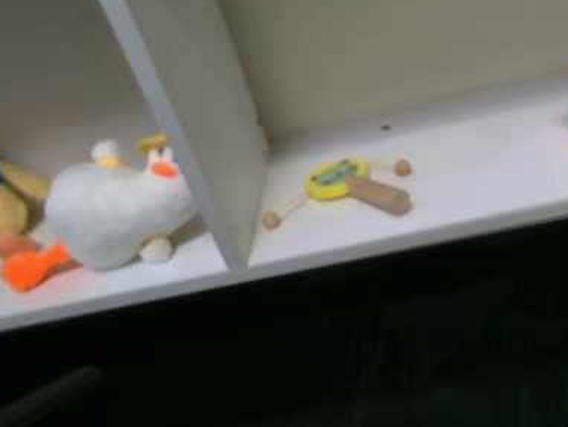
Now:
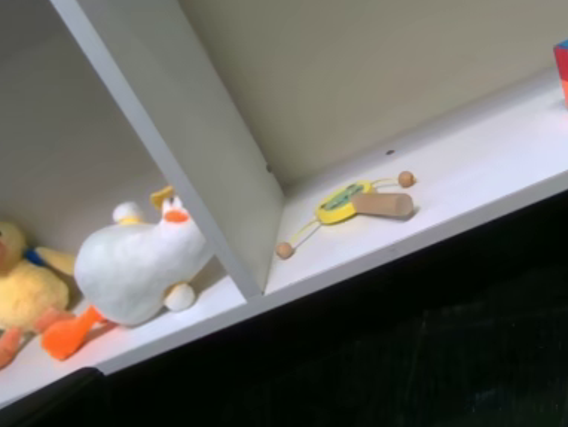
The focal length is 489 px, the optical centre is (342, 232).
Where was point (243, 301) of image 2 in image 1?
[224, 268]
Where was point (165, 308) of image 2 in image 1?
[139, 257]
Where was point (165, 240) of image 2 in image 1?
[150, 192]
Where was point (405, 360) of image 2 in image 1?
[371, 344]
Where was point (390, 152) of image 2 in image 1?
[385, 128]
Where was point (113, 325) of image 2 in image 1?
[80, 264]
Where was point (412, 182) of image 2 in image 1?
[408, 172]
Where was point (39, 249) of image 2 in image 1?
out of view
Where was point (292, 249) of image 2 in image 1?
[278, 219]
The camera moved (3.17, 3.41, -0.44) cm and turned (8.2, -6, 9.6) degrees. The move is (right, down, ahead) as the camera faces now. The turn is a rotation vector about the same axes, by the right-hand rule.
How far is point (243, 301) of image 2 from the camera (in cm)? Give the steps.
Same point in image 1: (224, 268)
Lens distortion: small
With the camera's turn undone = (224, 268) rotated by (-8.2, 6, -9.6) degrees = (288, 353)
Parallax in y = 353 - 301 = 52 px
Pixels from centre = 353 - 232 = 121 px
Depth = (focal length · move down - pixels from centre · move ahead) / parallax = (489 · 3.41 - 121 · (-0.44)) / 52 = (1667.49 - (-53.24)) / 52 = 1720.73 / 52 = 33.1 cm
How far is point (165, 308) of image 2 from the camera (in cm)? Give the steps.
Same point in image 1: (139, 257)
Lens distortion: small
With the camera's turn undone = (139, 257) rotated by (-8.2, 6, -9.6) degrees = (205, 355)
Parallax in y = 355 - 308 = 47 px
Pixels from centre = 355 - 232 = 123 px
Depth = (focal length · move down - pixels from centre · move ahead) / parallax = (489 · 3.41 - 123 · (-0.44)) / 47 = (1667.49 - (-54.12)) / 47 = 1721.61 / 47 = 36.6 cm
